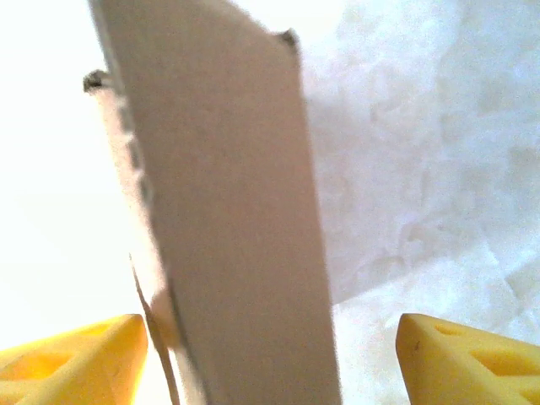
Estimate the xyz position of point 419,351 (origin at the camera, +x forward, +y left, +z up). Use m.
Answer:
(0.082, -0.037, -0.036)

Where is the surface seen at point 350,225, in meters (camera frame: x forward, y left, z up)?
(0.234, -0.057, -0.014)

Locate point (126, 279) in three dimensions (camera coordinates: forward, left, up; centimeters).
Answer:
(25.8, 11.2, -5.7)

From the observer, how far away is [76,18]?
0.713ft

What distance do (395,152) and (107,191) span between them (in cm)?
20.6

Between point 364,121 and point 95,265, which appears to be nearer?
point 364,121

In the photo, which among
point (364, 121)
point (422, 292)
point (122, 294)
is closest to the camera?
point (364, 121)

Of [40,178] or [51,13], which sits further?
[40,178]

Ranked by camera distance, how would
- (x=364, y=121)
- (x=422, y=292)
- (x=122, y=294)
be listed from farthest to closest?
(x=122, y=294) > (x=422, y=292) > (x=364, y=121)

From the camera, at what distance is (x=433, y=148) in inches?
8.55

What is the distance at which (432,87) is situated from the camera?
209mm

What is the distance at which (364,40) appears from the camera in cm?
20.6

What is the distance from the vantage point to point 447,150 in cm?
21.7

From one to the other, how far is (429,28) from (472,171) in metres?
0.095

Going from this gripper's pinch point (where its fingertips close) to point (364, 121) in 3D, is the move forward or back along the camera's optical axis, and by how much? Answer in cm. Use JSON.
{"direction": "forward", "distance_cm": 12.4}

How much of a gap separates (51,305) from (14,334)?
0.048 metres

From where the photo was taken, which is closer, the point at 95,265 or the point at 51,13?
the point at 51,13

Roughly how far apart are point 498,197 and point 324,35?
6.19 inches

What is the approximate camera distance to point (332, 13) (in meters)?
0.204

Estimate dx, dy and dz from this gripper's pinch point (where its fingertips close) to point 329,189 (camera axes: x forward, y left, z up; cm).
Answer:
(13.6, -4.0, 4.7)

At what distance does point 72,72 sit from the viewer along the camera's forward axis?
226mm

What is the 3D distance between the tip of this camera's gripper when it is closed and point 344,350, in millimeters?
189

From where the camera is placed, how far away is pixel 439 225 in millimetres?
228

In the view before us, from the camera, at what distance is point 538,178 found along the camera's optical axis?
21.6cm

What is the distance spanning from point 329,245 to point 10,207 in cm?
24.4

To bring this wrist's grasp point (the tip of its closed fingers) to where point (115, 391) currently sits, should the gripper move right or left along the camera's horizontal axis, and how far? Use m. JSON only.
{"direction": "left", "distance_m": 0.037}

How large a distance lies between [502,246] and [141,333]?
0.240 m
